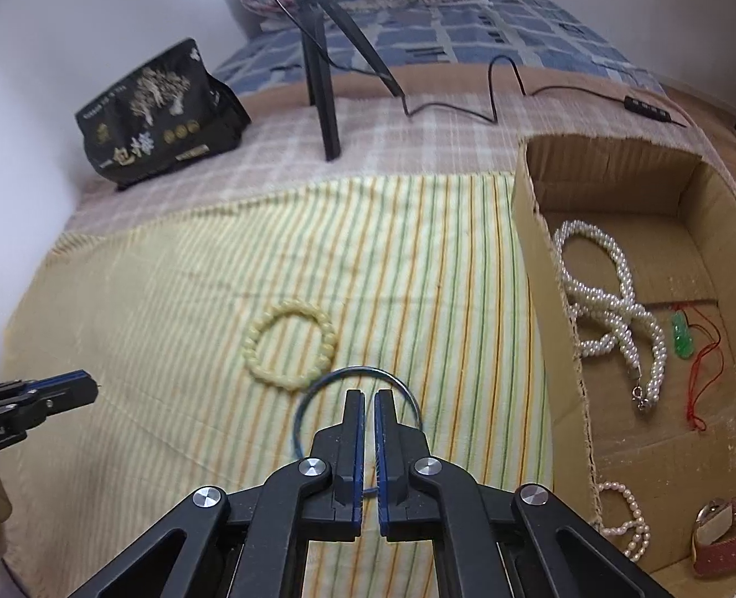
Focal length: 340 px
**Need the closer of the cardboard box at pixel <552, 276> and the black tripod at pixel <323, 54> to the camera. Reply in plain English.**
It's the cardboard box.

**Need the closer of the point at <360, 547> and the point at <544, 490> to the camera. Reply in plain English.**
It's the point at <544, 490>.

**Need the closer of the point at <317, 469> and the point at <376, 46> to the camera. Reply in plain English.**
It's the point at <317, 469>.

